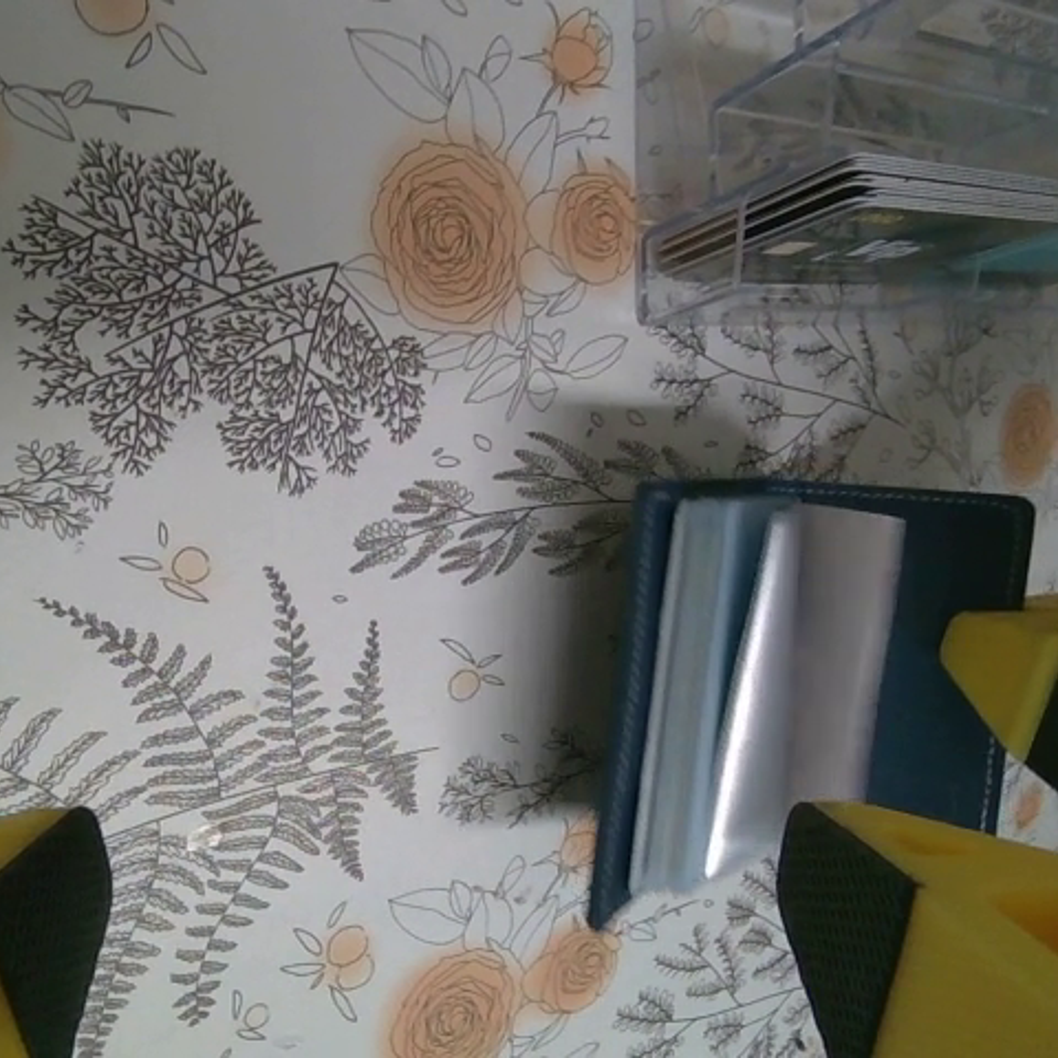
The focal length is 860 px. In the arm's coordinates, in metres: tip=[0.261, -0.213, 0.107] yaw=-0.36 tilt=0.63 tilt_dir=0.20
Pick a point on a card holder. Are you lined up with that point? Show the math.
Card holder: at (935, 759)
Spot straight below the gripper: (198, 652)
Offset right in the picture ≈ 0.188 m
Offset up in the picture ≈ -0.051 m
Picture right, in the arm's axes = (cos(yaw), sin(yaw)) = (cos(-0.36), sin(-0.36)) = (0.936, -0.352)
Picture up, in the arm's axes = (-sin(yaw), cos(yaw)) = (0.352, 0.936)
Move = offset right × picture right + offset up × picture up = 0.188 × (0.936, -0.352) + (-0.051) × (0.352, 0.936) = (0.158, -0.114) m
Target = tip + move = (0.261, -0.213) + (0.158, -0.114) = (0.419, -0.327) m
Length of the move = √(0.158² + (-0.114)²) = 0.195 m
Lined up (within 0.02 m)? 0.195 ≥ 0.02, so no
